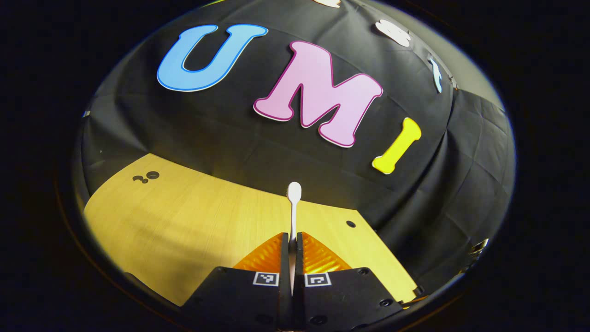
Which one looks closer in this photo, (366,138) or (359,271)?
(359,271)

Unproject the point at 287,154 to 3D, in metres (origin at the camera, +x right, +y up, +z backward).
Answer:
(-0.025, 0.057, -0.489)

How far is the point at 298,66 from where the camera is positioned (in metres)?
0.320

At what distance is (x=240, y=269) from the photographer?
0.064 metres

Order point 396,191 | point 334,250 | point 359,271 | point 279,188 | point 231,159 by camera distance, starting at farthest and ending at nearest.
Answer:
point 396,191
point 279,188
point 231,159
point 334,250
point 359,271

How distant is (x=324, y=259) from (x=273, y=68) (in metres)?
0.463

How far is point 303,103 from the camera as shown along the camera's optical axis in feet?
1.290

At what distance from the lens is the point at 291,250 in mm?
110

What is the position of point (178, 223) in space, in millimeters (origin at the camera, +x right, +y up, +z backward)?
(-288, -151, -258)

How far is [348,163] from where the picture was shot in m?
0.534

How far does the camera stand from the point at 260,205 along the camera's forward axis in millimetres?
493

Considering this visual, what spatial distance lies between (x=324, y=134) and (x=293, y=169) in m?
0.180

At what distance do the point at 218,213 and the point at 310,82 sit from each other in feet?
1.661

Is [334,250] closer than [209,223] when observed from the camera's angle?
No

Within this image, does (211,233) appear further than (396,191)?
No

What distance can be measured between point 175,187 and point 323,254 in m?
0.480

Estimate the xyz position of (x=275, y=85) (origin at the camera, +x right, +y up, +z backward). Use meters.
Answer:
(-0.054, 0.267, -0.348)

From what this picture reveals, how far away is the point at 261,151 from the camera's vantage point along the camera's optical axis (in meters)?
0.470

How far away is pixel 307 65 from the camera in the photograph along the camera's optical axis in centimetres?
32.1

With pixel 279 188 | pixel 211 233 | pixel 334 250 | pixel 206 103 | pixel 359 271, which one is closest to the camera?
pixel 359 271

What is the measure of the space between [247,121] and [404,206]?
3.221 feet

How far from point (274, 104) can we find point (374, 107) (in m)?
0.329

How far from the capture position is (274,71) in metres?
0.323
